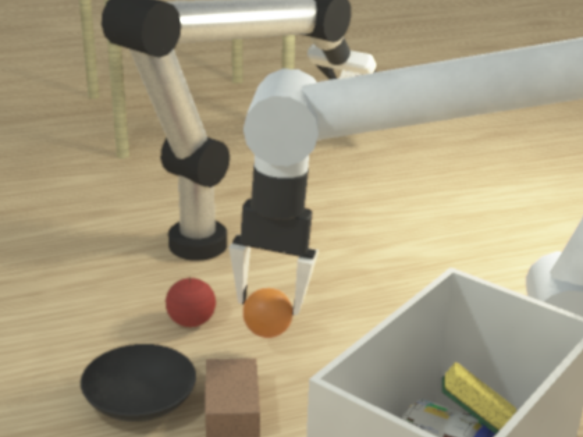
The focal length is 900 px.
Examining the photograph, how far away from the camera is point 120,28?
132.8 cm

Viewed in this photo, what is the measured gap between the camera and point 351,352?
0.990m

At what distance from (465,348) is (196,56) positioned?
1.623m

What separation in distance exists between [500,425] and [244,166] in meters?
1.038

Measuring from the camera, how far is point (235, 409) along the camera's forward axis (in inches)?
45.89

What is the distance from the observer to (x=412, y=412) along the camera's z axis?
3.601 ft

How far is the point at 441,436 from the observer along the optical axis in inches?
41.76

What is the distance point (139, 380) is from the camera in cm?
127.7

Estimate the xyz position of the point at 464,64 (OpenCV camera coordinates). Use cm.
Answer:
(20.7, -18.5, 110.9)

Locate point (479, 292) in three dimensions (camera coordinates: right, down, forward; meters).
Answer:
(0.234, 0.093, 1.134)

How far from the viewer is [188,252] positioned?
61.98 inches

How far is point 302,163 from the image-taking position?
46.59 inches

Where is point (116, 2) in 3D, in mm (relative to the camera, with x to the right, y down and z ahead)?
(-258, -318, 1339)

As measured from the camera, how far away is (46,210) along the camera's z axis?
173.9 cm

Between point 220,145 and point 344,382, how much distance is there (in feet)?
2.068
